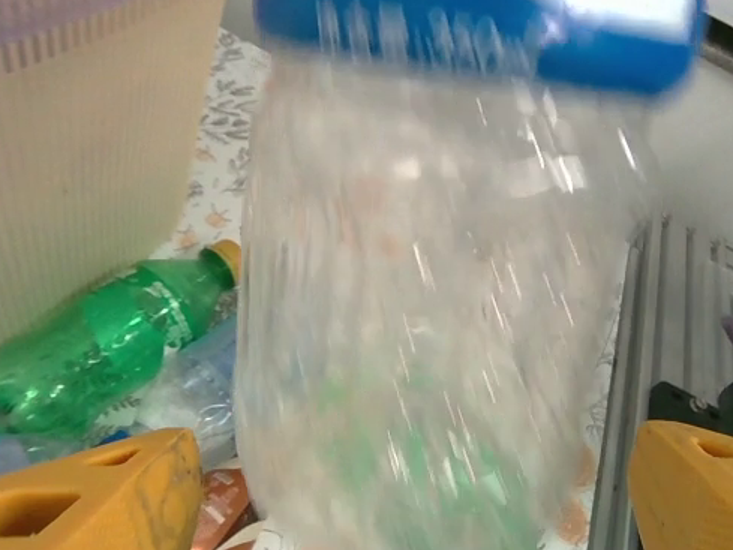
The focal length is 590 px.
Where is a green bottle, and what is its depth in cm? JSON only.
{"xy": [51, 381], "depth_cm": 29.0}
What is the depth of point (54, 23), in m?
0.204
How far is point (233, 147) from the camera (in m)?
0.497
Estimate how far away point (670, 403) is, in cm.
46.4
